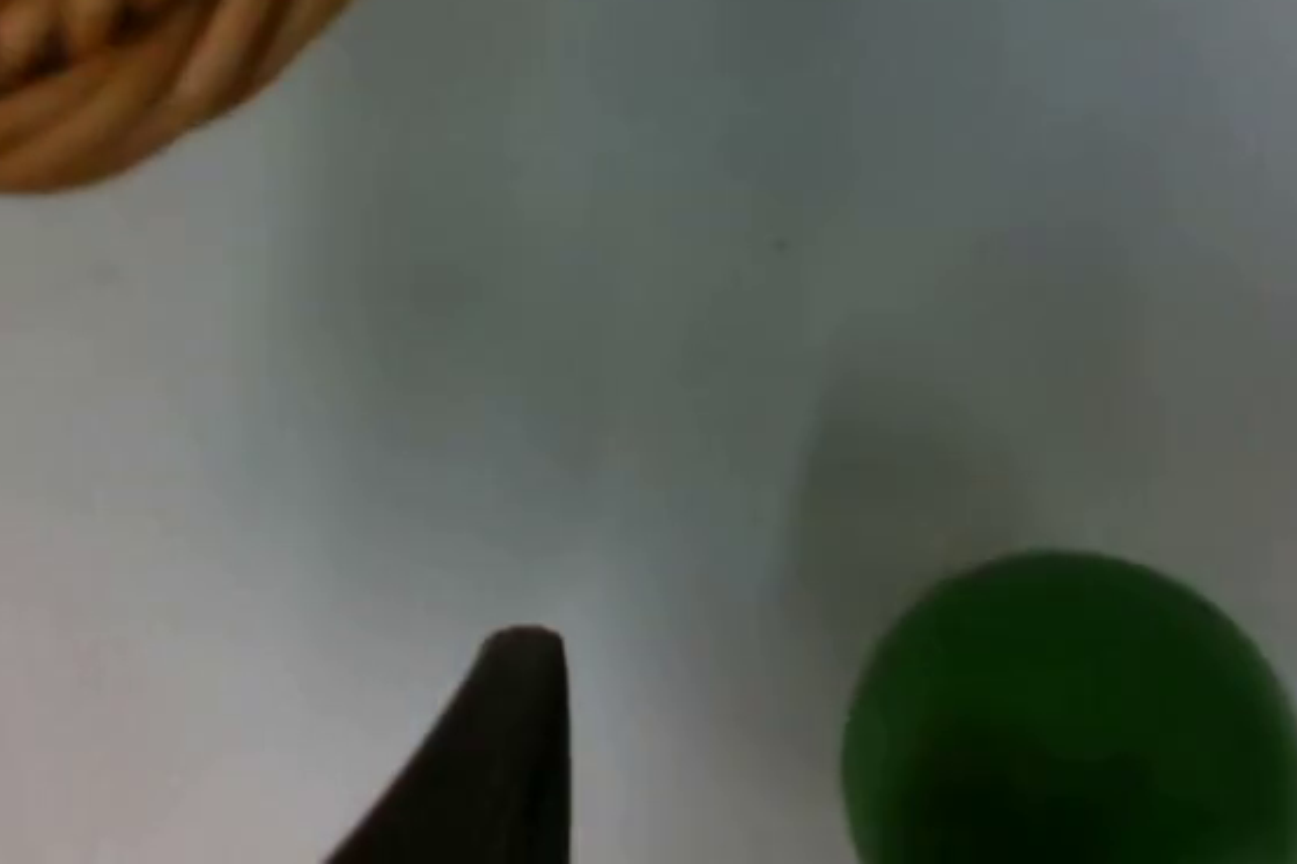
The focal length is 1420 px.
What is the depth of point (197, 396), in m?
0.158
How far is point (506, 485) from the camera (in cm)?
16.0
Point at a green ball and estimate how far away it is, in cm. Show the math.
Position in the image: (1064, 710)
Edges: (853, 708), (1291, 708)
Apparent size = 1291 − 853 = 438 px
Real size ≈ 4.1 cm
Depth = focal length × real size ÷ apparent size = 1420 × 4.1 ÷ 438 = 13.3 cm
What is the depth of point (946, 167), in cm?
15.9
